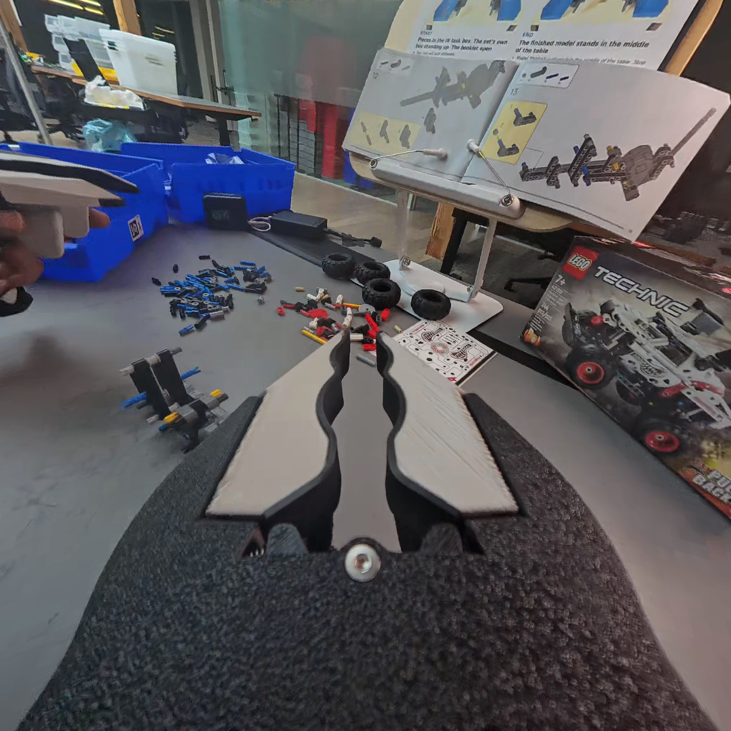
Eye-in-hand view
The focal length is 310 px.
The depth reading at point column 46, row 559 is 7 inches.
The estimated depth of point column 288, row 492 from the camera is 3 inches.
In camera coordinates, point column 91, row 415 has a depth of 10 inches.
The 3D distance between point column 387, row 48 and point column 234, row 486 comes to 22 inches.
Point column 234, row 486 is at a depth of 3 inches.
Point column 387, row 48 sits 16 inches from the camera.
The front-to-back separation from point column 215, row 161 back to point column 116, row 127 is 62 inches.
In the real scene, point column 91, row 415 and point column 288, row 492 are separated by 11 inches, point to point.
